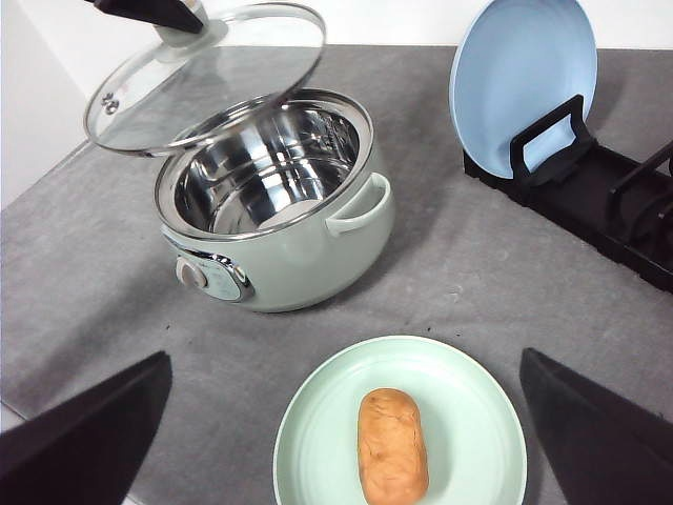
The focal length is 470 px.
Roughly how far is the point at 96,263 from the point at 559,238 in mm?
594

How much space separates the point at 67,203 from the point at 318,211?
558mm

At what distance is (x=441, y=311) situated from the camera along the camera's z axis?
47.9 cm

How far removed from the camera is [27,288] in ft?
2.175

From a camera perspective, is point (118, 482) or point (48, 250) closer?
point (118, 482)

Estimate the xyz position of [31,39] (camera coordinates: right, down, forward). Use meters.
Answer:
(-0.840, -0.566, 1.268)

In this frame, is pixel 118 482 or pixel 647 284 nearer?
pixel 118 482

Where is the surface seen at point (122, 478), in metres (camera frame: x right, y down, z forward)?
(-0.044, 0.045, 0.095)

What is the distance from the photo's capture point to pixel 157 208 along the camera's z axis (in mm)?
479

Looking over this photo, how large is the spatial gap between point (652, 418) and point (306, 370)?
407 millimetres

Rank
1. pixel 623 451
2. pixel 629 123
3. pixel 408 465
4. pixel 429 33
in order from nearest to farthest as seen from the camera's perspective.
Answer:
pixel 623 451, pixel 408 465, pixel 629 123, pixel 429 33

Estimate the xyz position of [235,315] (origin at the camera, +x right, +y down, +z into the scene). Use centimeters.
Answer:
(-12.6, 7.3, 54.2)

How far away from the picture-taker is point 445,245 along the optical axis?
0.533 m

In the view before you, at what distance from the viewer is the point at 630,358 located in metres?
0.405

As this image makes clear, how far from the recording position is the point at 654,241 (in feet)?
1.429

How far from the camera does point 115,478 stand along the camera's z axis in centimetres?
9.2

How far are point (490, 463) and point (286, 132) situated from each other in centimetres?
41.2

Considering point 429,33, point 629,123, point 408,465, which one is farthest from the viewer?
point 429,33

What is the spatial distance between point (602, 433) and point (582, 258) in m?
0.437

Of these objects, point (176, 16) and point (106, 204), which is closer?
point (176, 16)

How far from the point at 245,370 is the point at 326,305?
108 mm

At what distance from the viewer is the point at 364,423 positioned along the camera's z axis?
0.374m

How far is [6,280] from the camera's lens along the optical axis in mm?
687
